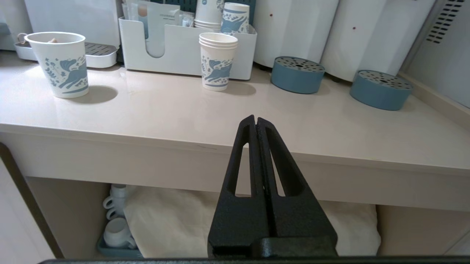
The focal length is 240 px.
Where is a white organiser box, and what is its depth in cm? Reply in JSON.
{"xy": [176, 51], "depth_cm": 50.6}
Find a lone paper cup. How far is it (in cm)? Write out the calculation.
Position in the image: (61, 64)
Opposite edges: (54, 31), (58, 97)
Apparent size = √((58 - 54)² + (97 - 31)²) = 66 px
True size ≈ 10.6 cm
Depth = focal length · true size / apparent size = 240 · 10.6 / 66 = 38.5 cm
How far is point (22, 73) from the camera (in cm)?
44.9
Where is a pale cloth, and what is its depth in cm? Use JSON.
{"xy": [176, 220], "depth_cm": 62.0}
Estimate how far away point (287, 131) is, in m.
0.393
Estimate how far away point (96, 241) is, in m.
0.652
